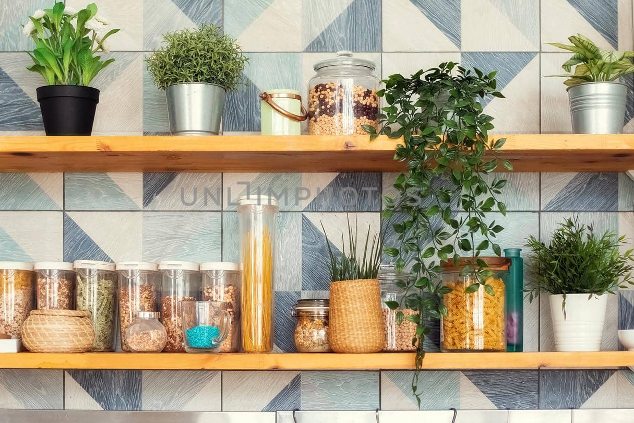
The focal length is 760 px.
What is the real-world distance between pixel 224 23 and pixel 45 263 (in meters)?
0.68

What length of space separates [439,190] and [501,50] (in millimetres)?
466

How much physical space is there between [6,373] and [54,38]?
30.0 inches

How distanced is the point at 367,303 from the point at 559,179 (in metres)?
0.58

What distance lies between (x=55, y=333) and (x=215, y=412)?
0.43 m

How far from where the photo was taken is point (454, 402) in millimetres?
1728

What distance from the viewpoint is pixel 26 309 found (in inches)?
61.9

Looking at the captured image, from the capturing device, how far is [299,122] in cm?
157

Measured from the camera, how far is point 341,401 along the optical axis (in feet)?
5.64

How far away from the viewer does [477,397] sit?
1.73 m

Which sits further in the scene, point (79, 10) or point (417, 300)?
point (79, 10)

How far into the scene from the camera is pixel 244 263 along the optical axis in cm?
155

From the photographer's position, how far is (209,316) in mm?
1489

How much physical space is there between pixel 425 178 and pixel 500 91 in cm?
44

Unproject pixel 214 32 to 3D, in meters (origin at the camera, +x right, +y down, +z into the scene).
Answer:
(-0.21, -0.38, 1.57)

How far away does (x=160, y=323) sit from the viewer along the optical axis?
1.53m

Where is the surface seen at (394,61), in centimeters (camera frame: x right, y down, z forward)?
(18, -35, 176)

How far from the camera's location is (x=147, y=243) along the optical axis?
1.73 meters

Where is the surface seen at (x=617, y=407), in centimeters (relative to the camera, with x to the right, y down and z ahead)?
(68, 44, 174)
